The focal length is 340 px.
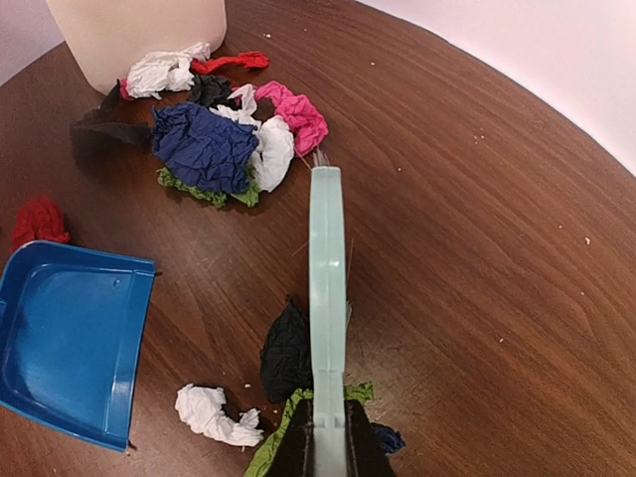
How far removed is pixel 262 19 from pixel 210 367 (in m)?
0.43

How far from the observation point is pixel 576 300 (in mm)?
206

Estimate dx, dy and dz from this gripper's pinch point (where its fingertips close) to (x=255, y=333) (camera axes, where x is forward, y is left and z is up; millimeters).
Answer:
(103, 42, -4)

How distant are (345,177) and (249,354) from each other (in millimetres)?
145

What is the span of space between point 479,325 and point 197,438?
7.42 inches

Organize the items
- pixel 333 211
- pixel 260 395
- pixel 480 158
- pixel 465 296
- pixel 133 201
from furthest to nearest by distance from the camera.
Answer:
pixel 480 158, pixel 133 201, pixel 465 296, pixel 260 395, pixel 333 211

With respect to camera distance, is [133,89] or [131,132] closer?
[131,132]

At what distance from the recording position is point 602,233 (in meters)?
0.24

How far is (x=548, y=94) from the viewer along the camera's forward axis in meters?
0.33

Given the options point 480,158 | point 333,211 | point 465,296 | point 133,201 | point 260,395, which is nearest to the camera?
point 333,211

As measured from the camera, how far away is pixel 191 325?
0.641 feet

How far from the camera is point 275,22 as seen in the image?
387 millimetres

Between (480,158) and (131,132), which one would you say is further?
(480,158)

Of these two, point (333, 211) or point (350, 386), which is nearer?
point (333, 211)

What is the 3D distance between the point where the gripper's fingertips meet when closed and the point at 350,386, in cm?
9.4

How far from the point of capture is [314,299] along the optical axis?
0.09 metres

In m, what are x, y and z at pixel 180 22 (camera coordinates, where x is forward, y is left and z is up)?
(0.277, 0.147, 0.220)

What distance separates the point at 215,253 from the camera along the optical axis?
0.722ft

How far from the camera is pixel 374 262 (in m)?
0.22

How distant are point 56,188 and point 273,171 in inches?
8.56

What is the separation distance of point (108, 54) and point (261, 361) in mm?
320

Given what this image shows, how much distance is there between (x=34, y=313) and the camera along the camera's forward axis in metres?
0.18

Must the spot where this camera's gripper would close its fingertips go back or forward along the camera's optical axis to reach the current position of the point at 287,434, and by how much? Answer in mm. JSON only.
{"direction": "back", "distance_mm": 19}

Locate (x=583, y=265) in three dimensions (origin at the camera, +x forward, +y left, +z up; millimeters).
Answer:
(220, -216, -24)

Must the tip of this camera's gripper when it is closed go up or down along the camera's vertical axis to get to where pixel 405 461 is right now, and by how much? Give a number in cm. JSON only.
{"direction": "down", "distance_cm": 7.4}

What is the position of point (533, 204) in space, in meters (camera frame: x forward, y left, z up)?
(0.248, -0.179, 0.027)

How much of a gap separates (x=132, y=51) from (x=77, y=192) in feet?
0.50
